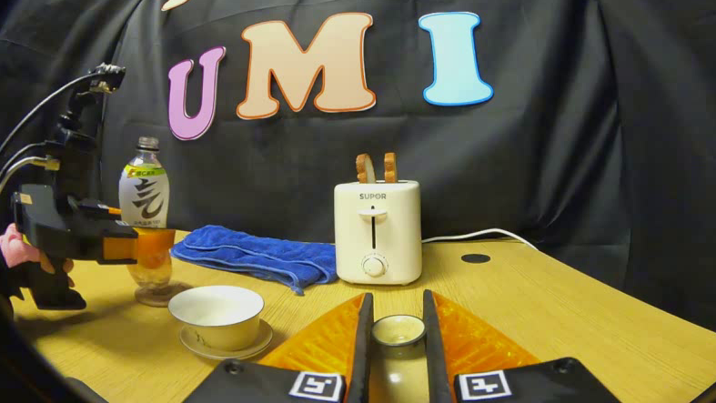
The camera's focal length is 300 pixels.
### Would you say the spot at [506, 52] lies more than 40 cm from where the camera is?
Yes

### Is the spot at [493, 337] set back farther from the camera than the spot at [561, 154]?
No

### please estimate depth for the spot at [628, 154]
46.5 cm

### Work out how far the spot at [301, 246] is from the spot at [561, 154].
66.0 cm

